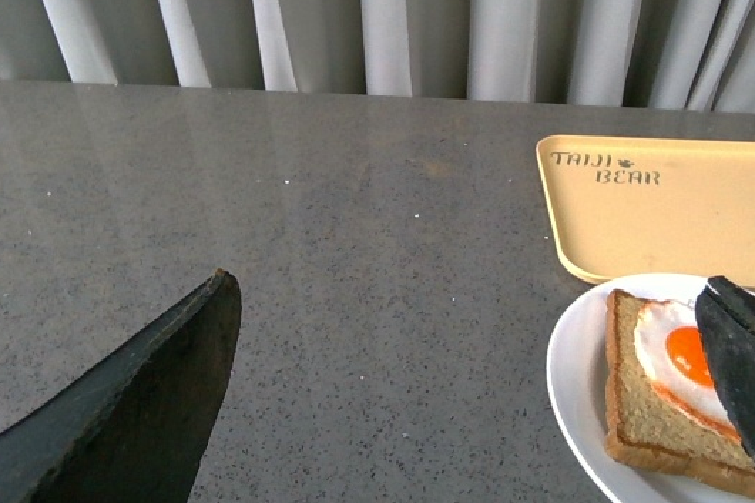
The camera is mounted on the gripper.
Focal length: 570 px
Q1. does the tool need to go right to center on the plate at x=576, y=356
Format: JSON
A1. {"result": true}

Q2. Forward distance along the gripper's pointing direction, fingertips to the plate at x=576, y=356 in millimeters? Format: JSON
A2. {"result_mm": 169}

